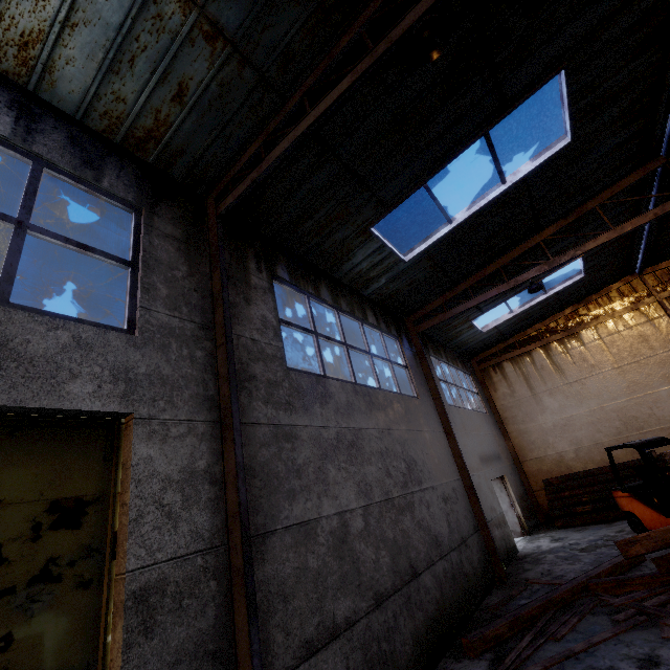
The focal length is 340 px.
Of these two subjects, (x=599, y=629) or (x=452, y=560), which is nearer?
(x=599, y=629)

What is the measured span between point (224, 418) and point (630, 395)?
17017mm

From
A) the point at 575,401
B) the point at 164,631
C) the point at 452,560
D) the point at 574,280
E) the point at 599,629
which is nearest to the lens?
the point at 164,631

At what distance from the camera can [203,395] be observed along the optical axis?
419cm

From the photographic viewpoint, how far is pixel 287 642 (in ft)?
12.0

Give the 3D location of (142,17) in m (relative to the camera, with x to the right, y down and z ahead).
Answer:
(-2.24, -3.71, 3.91)

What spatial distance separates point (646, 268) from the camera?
14.6m

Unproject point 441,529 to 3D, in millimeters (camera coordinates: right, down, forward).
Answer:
(2373, 4336, 7480)

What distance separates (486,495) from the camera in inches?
424

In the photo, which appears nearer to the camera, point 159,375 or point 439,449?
point 159,375

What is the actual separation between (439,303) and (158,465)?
32.6 ft

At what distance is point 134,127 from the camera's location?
4.79 meters

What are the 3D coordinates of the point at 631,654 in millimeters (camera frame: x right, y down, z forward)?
(4021, 4333, 4539)

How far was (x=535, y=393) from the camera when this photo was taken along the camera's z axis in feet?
53.0

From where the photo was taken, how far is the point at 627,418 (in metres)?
13.9

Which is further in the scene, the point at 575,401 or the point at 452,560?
the point at 575,401

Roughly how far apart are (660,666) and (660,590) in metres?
2.21

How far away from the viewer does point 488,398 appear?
56.4 ft

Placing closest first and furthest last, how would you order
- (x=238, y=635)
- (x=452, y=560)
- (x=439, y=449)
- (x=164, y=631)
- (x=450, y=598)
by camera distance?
(x=164, y=631), (x=238, y=635), (x=450, y=598), (x=452, y=560), (x=439, y=449)

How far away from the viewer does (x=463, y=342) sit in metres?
15.8

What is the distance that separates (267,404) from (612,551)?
1025 cm

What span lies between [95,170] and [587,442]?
18659 mm

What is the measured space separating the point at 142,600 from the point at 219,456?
55.9 inches
